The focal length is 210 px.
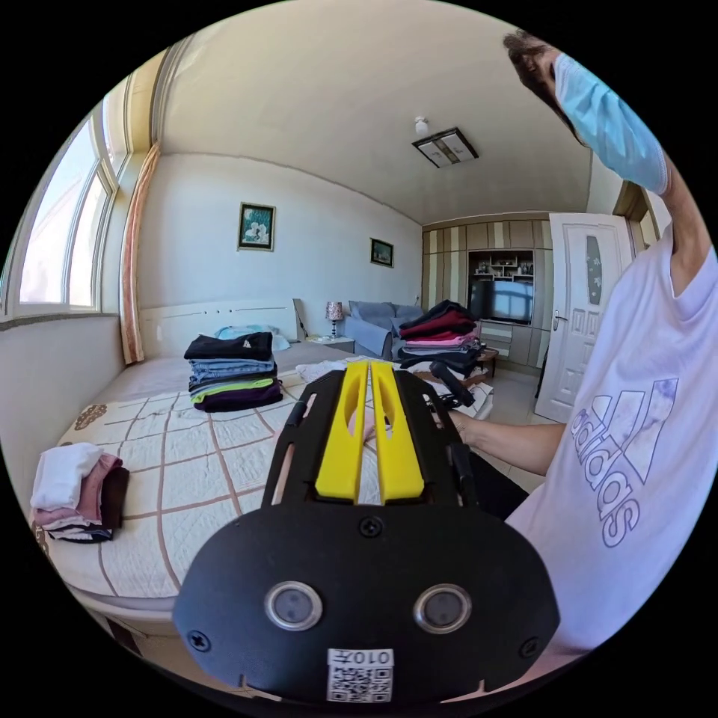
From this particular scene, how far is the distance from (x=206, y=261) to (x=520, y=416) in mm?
3876

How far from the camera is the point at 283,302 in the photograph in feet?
8.04

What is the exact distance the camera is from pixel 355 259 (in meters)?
3.06

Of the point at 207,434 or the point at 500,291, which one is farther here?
the point at 500,291

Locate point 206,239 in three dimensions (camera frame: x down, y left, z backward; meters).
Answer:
(-1.425, 1.771, -1.720)

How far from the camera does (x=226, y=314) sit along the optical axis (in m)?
2.01

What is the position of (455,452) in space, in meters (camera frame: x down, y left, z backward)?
(0.033, -0.036, -0.072)

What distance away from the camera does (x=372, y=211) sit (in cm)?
305.5

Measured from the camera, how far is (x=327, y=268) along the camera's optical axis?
2803mm

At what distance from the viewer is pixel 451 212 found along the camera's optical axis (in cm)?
319.8

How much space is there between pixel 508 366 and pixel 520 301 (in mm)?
1238

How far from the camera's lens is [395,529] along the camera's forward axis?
4.5 centimetres

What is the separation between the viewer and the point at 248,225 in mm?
1989

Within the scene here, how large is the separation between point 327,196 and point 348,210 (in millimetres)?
413

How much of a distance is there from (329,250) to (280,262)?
0.78m

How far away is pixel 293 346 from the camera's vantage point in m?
2.14

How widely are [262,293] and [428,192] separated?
10.080 feet

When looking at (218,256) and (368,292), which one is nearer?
(218,256)

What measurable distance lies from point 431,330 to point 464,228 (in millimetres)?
3863

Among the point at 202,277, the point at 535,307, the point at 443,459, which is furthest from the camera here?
the point at 535,307

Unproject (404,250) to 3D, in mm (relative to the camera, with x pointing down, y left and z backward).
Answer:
(-2228, -811, -3681)

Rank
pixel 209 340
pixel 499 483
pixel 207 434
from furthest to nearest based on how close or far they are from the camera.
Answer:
pixel 209 340 > pixel 207 434 > pixel 499 483
